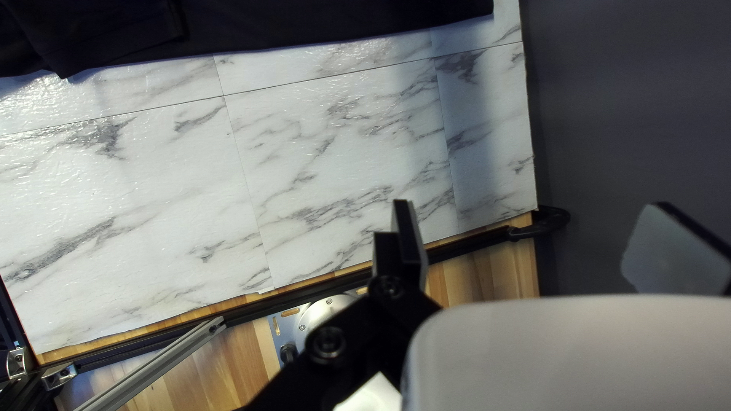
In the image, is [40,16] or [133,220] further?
[133,220]

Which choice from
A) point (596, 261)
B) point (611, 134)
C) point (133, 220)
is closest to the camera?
point (133, 220)

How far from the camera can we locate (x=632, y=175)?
1.828 ft

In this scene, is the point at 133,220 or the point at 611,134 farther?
the point at 611,134

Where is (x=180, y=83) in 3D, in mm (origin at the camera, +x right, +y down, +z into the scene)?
(-217, -156, 502)

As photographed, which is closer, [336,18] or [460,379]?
[460,379]

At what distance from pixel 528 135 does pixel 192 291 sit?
567 millimetres

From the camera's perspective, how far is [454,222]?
0.646 meters

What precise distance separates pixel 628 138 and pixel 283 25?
0.487 meters

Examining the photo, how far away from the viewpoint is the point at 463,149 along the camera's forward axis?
62.8 centimetres

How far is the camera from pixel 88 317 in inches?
20.35

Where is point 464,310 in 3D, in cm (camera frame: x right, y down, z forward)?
(2.2, 2.0, 7.9)

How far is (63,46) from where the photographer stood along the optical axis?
439mm

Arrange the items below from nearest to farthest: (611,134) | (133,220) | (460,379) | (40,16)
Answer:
1. (460,379)
2. (40,16)
3. (133,220)
4. (611,134)

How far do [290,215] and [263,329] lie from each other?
174 millimetres

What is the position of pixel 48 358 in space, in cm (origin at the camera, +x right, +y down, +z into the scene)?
(-39.1, 19.3, 51.3)

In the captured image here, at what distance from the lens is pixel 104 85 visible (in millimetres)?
479

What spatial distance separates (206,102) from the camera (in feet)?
1.685

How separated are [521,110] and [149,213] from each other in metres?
0.572

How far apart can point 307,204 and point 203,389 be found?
30.9 cm

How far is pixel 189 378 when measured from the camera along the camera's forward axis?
57.4 centimetres

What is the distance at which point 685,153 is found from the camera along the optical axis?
1.607ft

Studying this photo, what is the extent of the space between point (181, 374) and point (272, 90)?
417mm
